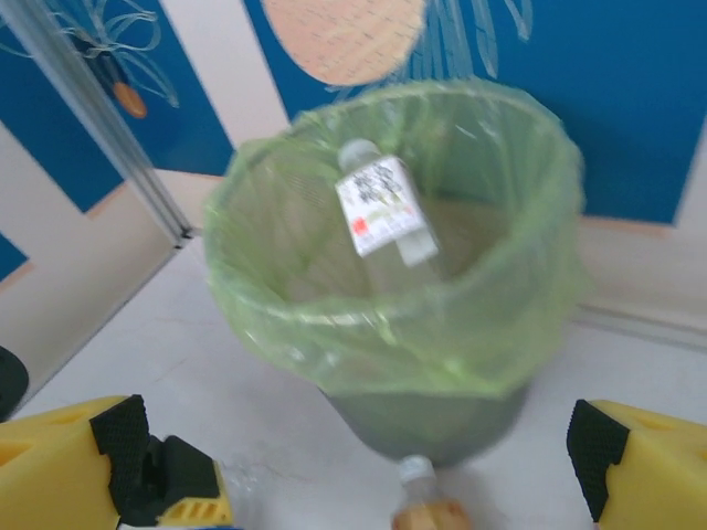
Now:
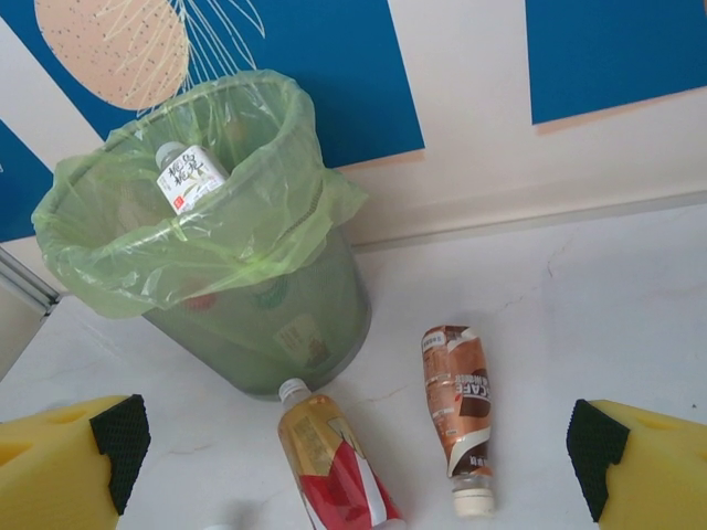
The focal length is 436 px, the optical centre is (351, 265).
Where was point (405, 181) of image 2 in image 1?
[622, 254]
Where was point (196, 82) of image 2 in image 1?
[411, 72]
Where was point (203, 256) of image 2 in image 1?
[398, 355]
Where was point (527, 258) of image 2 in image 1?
out of view
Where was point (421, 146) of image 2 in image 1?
[666, 221]
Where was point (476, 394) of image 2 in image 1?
out of view
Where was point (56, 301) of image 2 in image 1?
[188, 236]
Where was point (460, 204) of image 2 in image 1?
[681, 301]
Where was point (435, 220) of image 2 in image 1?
[636, 305]
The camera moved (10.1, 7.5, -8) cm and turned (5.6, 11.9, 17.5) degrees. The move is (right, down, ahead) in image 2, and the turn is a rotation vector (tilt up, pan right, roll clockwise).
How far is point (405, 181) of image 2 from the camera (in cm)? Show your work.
Same point in image 1: (622, 254)
Lens distortion: small
Corrected for the turn = (622, 254) rotated by (-5.6, -11.9, -17.5) degrees = (502, 235)
Parallax in x = 502 − 405 = 97 px
Pixels from centre = 502 − 351 = 151 px
Depth = (focal length × move right − pixels from centre × move ahead) / parallax = (436 × 10.1 − 151 × (-8)) / 97 = (4403.6 − (-1208)) / 97 = 5611.6 / 97 = 57.9 cm
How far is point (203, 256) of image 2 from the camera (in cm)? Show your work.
Same point in image 1: (398, 355)
Lens distortion: small
Corrected for the turn = (398, 355) rotated by (-5.6, -11.9, -17.5) degrees = (340, 394)
Parallax in y = 394 − 256 = 138 px
Pixels from centre = 394 − 265 = 129 px
Depth = (focal length × move down − pixels from centre × move ahead) / parallax = (436 × 7.5 − 129 × (-8)) / 138 = (3270 − (-1032)) / 138 = 4302 / 138 = 31.2 cm
